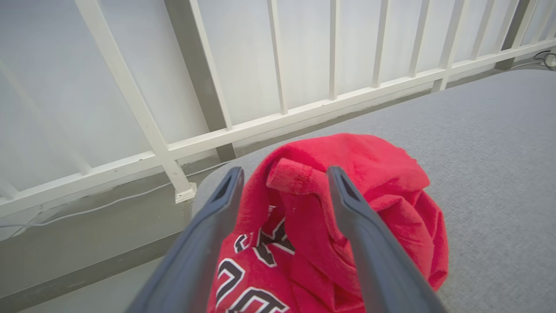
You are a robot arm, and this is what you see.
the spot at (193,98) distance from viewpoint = 0.811m
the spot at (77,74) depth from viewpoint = 0.644m
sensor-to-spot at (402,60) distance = 0.789m
